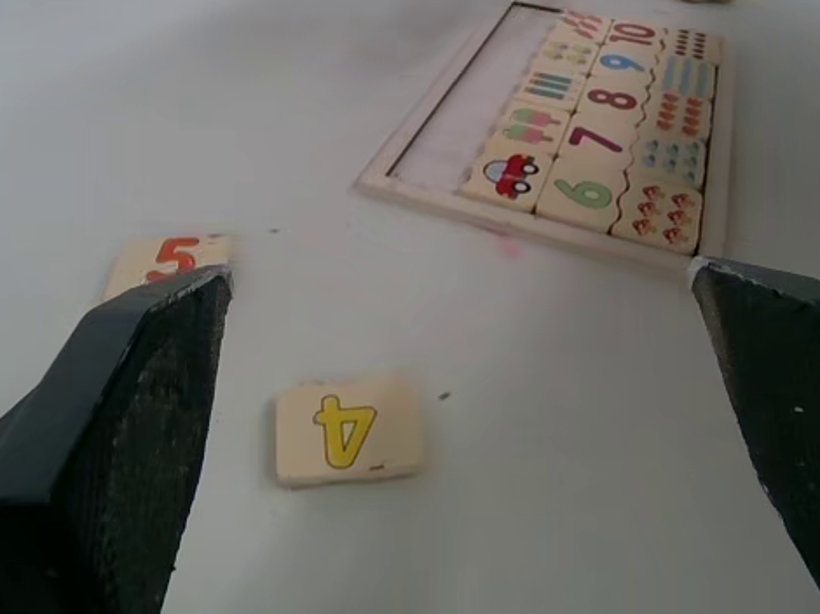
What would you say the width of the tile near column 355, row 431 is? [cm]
3.5 centimeters.
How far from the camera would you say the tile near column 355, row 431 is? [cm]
16.9 centimeters.
